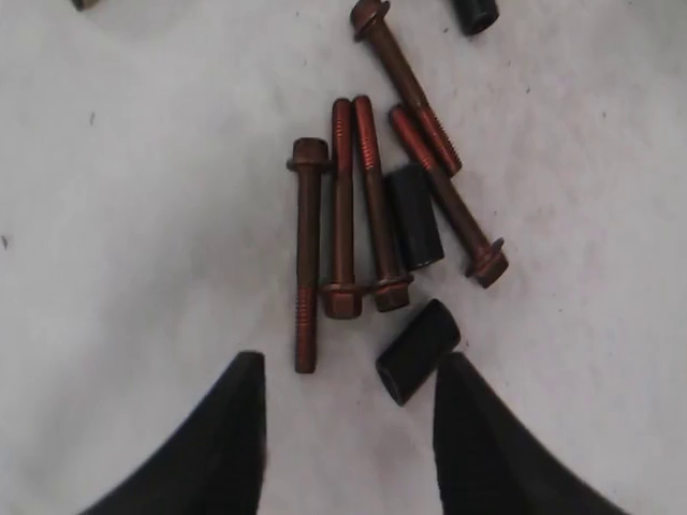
Q: pixel x=487, y=104 or pixel x=511, y=416 nearer to camera
A: pixel x=511, y=416
Q: Compute the depth of pixel x=531, y=470 in camera coordinates. I need it in centimeters.
A: about 8.1 cm
Q: Which is closer: pixel x=437, y=171, pixel x=649, y=30?
A: pixel x=437, y=171
Q: How far is pixel x=611, y=41 from me, looking through this camera, in centimeters?
A: about 27.6 cm
Q: Estimate the distance between the camera and pixel x=479, y=181. I need it in centimeters.
A: about 24.1 cm
Q: How far does pixel x=479, y=181 sit from pixel x=649, y=30, in centimeters?
A: about 13.7 cm
Q: Distance of pixel x=437, y=171 relative to pixel x=511, y=416, in centimeters?
A: about 13.9 cm
Q: distance from pixel x=611, y=41 to pixel x=487, y=104, in centimeters?
A: about 8.6 cm
